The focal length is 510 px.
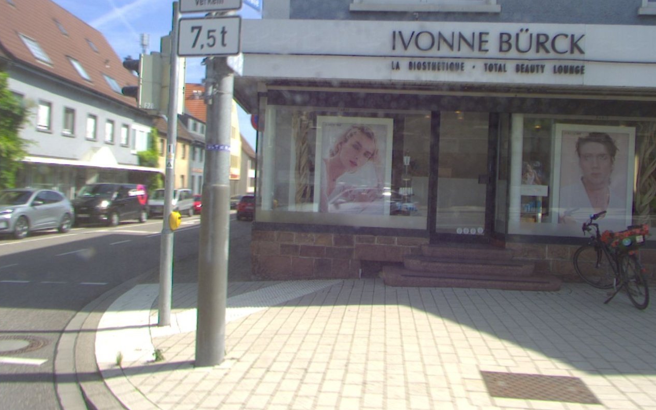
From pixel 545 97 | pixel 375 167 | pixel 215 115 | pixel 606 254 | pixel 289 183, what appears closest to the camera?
pixel 606 254

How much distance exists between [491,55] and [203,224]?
2131cm

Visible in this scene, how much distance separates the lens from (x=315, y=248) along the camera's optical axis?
27.9ft

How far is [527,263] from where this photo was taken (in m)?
7.83

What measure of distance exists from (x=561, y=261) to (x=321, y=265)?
12.5 ft

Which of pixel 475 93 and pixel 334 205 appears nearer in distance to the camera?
pixel 475 93

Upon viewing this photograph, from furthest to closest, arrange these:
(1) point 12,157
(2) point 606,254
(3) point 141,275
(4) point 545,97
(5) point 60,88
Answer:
1. (5) point 60,88
2. (1) point 12,157
3. (3) point 141,275
4. (4) point 545,97
5. (2) point 606,254

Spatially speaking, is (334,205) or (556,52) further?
(334,205)

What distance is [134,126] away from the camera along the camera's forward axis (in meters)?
32.9

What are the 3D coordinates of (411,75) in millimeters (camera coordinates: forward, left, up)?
(7086, -1190, 1767)

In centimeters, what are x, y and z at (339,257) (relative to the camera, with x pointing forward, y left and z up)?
(844, -21, -83)

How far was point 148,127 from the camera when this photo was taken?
1388 inches

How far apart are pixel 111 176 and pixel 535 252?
94.5 feet

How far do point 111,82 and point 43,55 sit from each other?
6.41m

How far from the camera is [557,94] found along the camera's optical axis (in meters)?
7.81

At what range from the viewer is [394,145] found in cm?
882

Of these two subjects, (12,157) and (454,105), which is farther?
(12,157)

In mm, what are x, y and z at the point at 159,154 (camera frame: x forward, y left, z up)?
(36874, 12144, 3515)

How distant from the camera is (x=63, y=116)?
2494 cm

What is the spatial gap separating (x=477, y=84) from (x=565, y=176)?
8.57 ft

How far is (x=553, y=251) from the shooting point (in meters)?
7.94

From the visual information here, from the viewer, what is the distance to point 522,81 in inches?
272

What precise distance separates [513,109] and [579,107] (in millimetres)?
990
